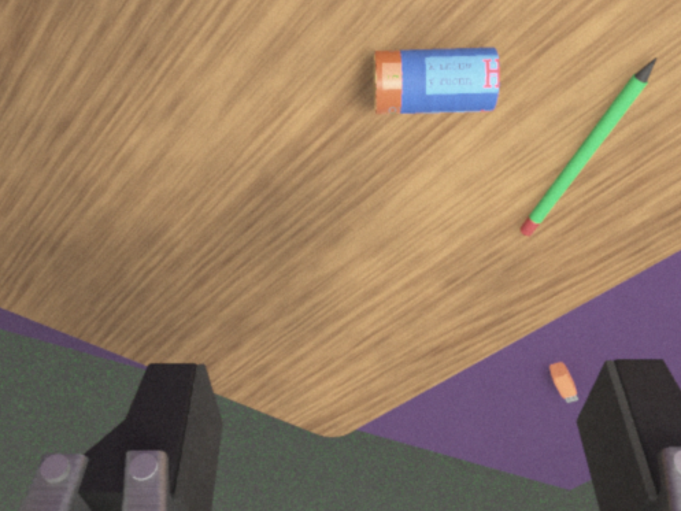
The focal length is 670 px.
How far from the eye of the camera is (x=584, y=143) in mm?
319

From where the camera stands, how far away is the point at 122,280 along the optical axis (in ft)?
1.30

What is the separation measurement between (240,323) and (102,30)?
0.678 feet

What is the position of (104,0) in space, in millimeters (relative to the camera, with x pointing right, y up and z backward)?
(-95, 102, -270)

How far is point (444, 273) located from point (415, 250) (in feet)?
0.09

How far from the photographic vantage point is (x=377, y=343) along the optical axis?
44.6 centimetres

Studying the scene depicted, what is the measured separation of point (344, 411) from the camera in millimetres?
513

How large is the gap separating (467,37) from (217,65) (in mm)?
108

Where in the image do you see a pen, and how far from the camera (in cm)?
(588,147), 31.8 cm

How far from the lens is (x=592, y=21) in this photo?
278mm

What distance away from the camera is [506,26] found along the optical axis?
0.917 ft

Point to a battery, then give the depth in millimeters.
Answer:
[436,80], 271 millimeters

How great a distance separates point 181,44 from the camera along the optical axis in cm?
28.5

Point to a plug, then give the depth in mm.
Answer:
[563,381], 460 mm

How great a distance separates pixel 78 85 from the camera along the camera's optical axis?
299 millimetres

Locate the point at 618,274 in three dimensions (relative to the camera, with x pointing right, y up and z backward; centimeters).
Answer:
(16.5, -1.2, -39.6)
